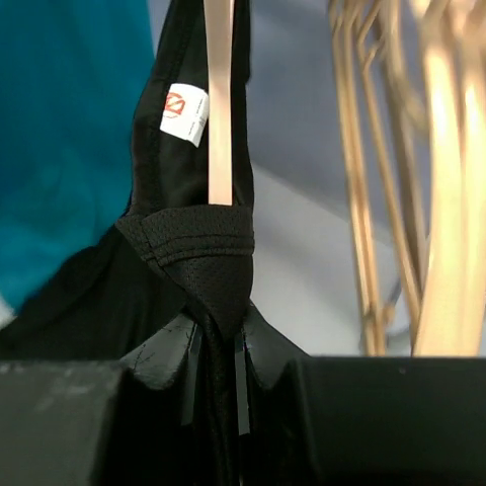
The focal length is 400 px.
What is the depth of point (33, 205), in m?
0.501
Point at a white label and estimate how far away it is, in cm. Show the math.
Location: (184, 113)
Opposite edges: (165, 106), (207, 120)
Apparent size = sqrt((207 - 165)^2 + (120 - 106)^2) = 44 px
Actual size: about 1.5 cm
Depth = focal length * actual size / apparent size = 400 * 1.5 / 44 = 13.6 cm
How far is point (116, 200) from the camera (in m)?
0.563
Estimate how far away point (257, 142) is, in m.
0.620
